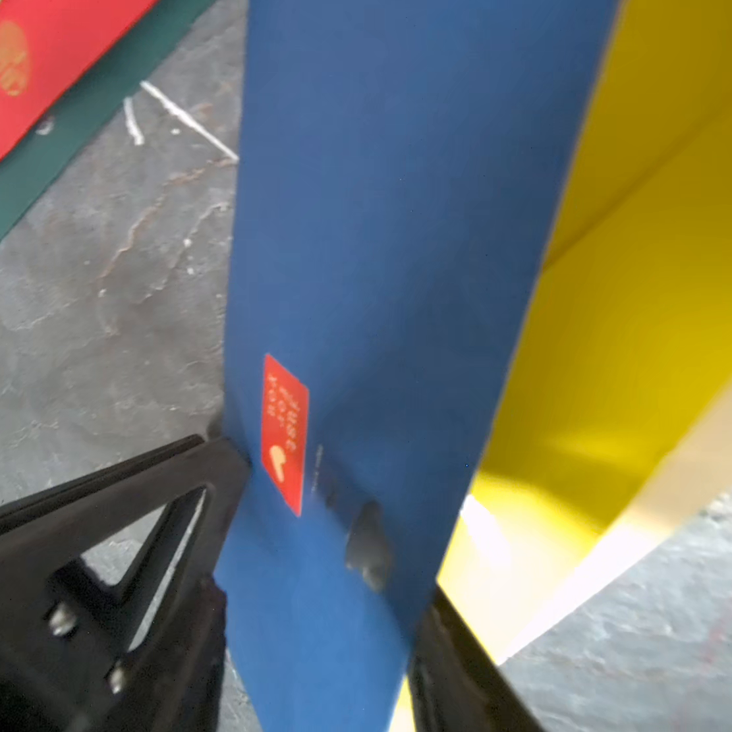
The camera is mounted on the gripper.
Prompt: Tell me the sideways distance I'd have to cover to line up with the red sticker. I need it in centimeters. Just the number. Count right as positive.
Response: -1.3

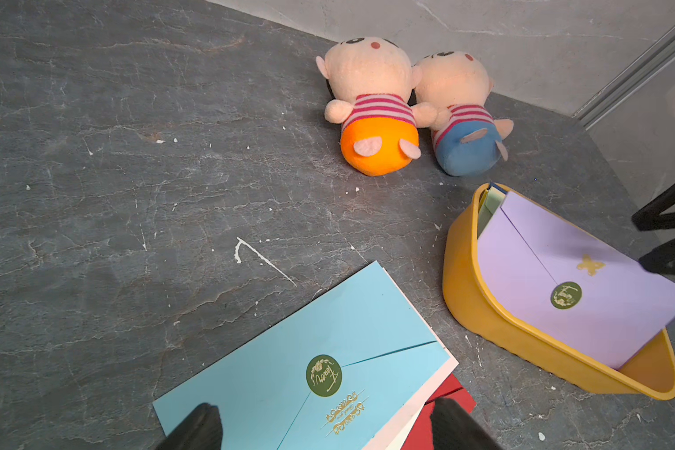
Prompt: Tell me the sideways distance I'd have to cover to line up with the mustard-yellow plastic storage box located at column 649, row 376. I need it in centimeters. Just the number. Use signs: + is right.
Response: +32.3

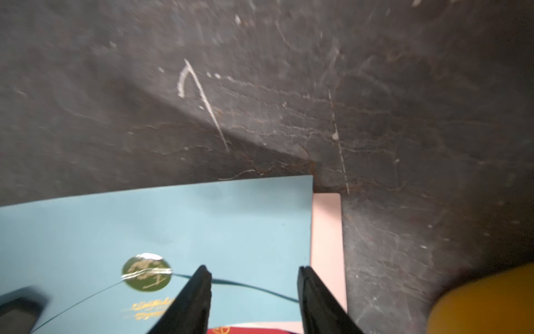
Prompt: Tell me the sideways distance I'd have to cover to line up with the blue envelope. I need it in centimeters. Just the number. Use signs: + is right.
Response: -1.8

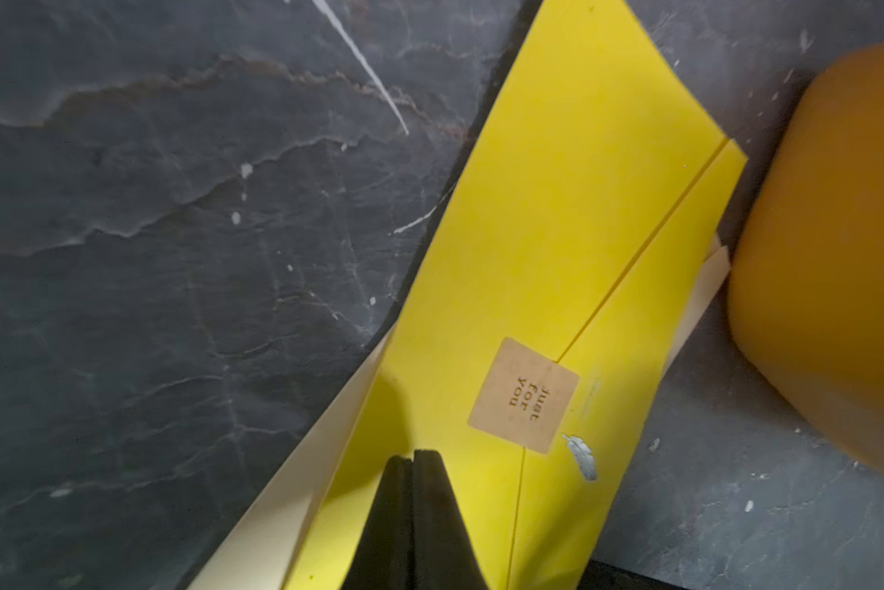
Prompt: Tell me the sideways distance I'd have to cover to line up with the brown seal sticker. I need it in centimeters. Just the number. Count right as positive.
Response: +3.7

